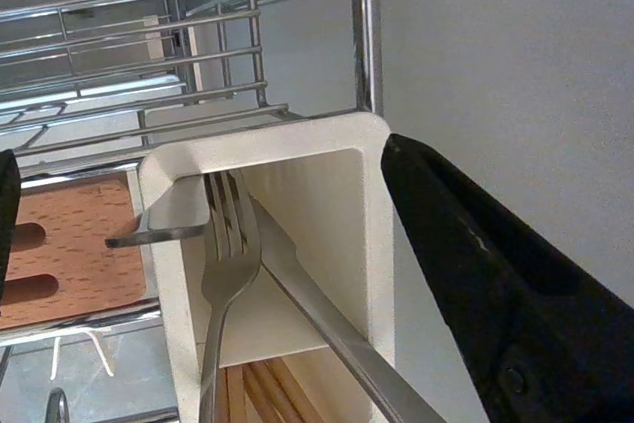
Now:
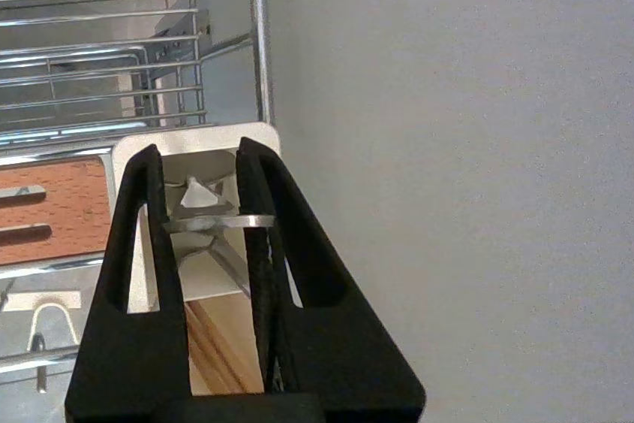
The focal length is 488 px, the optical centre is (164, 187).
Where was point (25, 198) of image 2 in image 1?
[17, 241]
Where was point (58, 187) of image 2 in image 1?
[62, 223]
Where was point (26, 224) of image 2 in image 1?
[22, 275]
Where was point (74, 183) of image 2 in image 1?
[86, 216]
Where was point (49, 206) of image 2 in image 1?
[52, 251]
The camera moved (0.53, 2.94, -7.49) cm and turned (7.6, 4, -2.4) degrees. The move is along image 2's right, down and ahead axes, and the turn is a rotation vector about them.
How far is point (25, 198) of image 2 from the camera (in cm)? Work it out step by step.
In image 1: (17, 241)
Lens distortion: small
With the camera's turn undone = (17, 241) rotated by (-7.6, -4, 2.4) degrees = (-29, 303)
Parallax in y = 303 - 198 = 105 px
Pixels from centre = 303 - 187 = 116 px
Depth = (focal length · move down - pixels from centre · move ahead) / parallax = (488 · 2.94 - 116 · (-7.49)) / 105 = (1434.72 - (-868.84)) / 105 = 2303.56 / 105 = 21.9 cm
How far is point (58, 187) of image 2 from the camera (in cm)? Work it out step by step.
In image 1: (62, 223)
Lens distortion: small
With the camera's turn undone = (62, 223) rotated by (-7.6, -4, 2.4) degrees = (21, 285)
Parallax in y = 285 - 187 = 98 px
Pixels from centre = 285 - 187 = 98 px
Depth = (focal length · move down - pixels from centre · move ahead) / parallax = (488 · 2.94 - 98 · (-7.49)) / 98 = (1434.72 - (-734.02)) / 98 = 2168.74 / 98 = 22.1 cm
